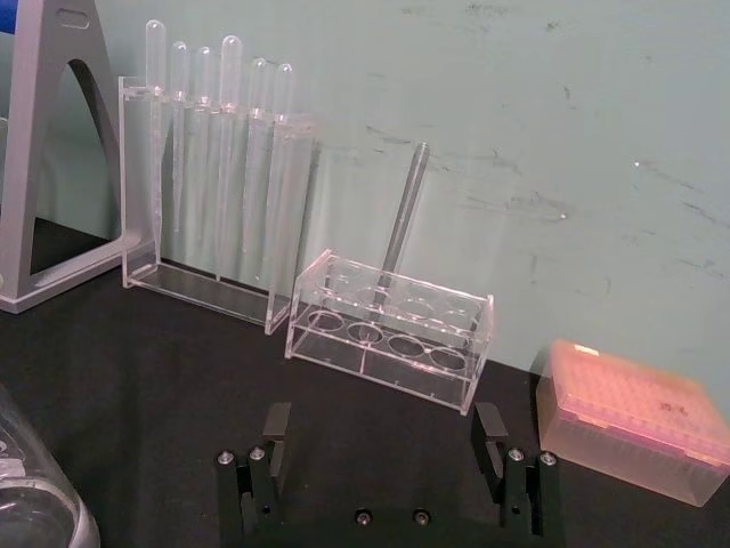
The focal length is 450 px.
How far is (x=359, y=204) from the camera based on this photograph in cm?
41.6

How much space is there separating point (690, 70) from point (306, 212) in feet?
1.05

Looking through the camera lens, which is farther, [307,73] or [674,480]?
[307,73]

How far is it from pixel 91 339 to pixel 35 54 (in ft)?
0.70

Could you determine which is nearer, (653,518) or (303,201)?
(653,518)

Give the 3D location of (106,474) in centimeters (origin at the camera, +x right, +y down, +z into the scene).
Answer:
(-14.4, 11.3, 25.1)

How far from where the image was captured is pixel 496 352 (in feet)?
1.42

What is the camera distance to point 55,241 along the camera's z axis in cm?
48.4

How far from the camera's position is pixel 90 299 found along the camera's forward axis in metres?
0.40

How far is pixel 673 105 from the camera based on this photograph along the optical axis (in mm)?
319

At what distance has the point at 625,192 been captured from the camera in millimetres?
349

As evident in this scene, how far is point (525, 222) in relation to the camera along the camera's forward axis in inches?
14.95

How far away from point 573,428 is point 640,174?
0.651ft

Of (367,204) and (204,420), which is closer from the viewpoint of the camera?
(204,420)

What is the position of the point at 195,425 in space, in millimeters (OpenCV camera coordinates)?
(-110, 100, 295)

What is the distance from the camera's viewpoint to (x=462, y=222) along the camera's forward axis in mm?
395

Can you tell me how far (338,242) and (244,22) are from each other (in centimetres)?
20.9

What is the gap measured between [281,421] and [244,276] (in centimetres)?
34.2

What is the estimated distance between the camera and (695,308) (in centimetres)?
36.7

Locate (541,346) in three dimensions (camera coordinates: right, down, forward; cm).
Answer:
(16.7, 6.7, 41.8)

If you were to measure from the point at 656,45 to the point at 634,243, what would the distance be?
0.477 feet
